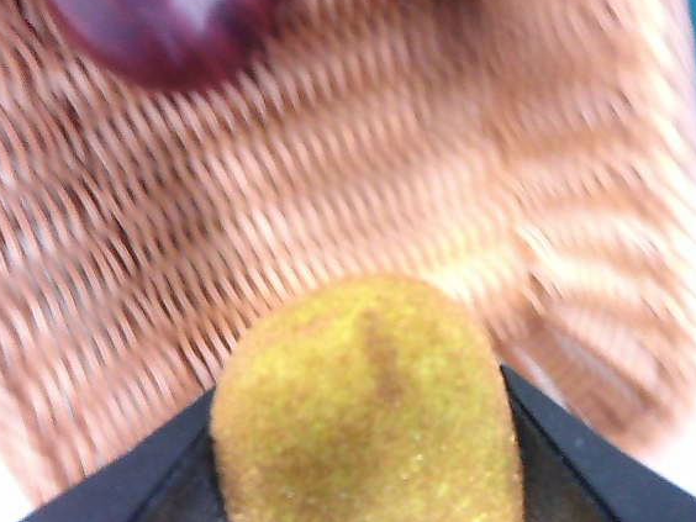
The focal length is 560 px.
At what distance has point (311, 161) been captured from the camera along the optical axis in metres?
0.19

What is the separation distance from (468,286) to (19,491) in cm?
15.3

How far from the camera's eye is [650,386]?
0.508 ft

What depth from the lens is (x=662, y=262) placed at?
0.14 m

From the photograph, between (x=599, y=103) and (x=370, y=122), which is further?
(x=370, y=122)

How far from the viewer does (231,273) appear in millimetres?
204

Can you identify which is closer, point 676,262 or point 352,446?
point 352,446

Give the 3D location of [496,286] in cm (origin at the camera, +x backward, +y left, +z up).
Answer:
(-20.3, -5.4, -0.9)

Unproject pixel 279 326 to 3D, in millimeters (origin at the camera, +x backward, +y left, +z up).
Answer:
(-93, 11, -11)

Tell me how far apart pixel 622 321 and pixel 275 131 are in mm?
124

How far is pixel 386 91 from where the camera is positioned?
7.34 inches

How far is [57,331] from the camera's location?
17.6 centimetres

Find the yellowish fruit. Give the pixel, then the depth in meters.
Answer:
(367, 415), 0.082 meters

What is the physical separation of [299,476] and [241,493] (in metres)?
0.01

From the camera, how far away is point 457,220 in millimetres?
198

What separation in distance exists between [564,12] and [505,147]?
0.165ft

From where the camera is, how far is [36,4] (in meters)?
0.18

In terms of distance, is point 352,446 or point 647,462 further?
point 647,462
